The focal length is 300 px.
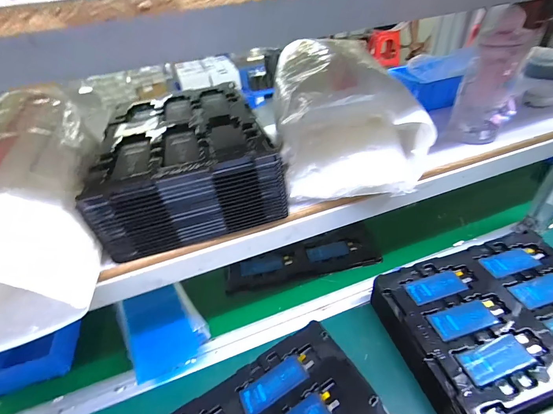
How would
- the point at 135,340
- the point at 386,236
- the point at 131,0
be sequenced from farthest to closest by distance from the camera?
the point at 386,236, the point at 135,340, the point at 131,0

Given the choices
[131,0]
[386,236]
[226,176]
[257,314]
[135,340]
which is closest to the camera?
[131,0]

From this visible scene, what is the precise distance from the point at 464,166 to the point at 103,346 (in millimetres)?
758

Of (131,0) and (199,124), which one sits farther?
(199,124)

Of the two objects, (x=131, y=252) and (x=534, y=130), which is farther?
(x=534, y=130)

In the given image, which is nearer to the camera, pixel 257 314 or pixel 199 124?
pixel 199 124

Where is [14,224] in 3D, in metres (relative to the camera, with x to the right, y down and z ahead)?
(-0.243, 0.017, 0.286)

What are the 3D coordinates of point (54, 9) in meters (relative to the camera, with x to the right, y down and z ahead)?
(-0.139, -0.123, 0.194)

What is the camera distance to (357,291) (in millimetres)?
571

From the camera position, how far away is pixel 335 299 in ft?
1.841

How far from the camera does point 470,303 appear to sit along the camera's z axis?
17.79 inches

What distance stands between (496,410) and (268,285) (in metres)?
0.397

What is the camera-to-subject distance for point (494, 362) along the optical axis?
0.381m

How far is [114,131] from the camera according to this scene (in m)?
0.466

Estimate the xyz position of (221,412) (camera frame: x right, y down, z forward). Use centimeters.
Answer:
(-7.5, 28.3, 40.7)

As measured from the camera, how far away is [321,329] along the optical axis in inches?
17.98

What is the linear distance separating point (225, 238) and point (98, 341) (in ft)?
1.409

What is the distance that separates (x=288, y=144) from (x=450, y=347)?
36.2cm

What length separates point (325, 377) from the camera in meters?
0.399

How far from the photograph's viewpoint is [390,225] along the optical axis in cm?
93.9

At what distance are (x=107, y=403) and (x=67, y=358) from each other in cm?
11.4

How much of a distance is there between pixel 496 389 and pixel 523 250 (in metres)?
0.280

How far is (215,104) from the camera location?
1.668 feet
